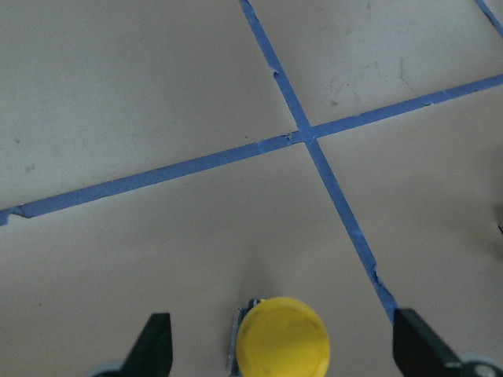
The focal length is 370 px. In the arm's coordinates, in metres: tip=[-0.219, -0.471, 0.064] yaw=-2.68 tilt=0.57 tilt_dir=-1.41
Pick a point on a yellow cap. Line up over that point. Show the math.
Yellow cap: at (284, 342)
Where the gripper would land: (272, 323)
Error right in the image ≈ 0.005 m
Error up in the image ≈ -0.008 m
Image right, in the arm's axes = (cos(yaw), sin(yaw)) = (cos(-2.68), sin(-2.68)) = (-0.895, -0.445)
Image up, in the arm's axes = (-sin(yaw), cos(yaw)) = (0.445, -0.895)
Move = error right * image right + error up * image up = 0.005 * (-0.895, -0.445) + (-0.008) * (0.445, -0.895) = (-0.008, 0.005) m
Target = tip + move = (-0.219, -0.471) + (-0.008, 0.005) = (-0.227, -0.466) m
Length of the move = sqrt((-0.008)^2 + 0.005^2) = 0.009 m
Lined up already (within 0.02 m)? 0.009 < 0.02, so yes
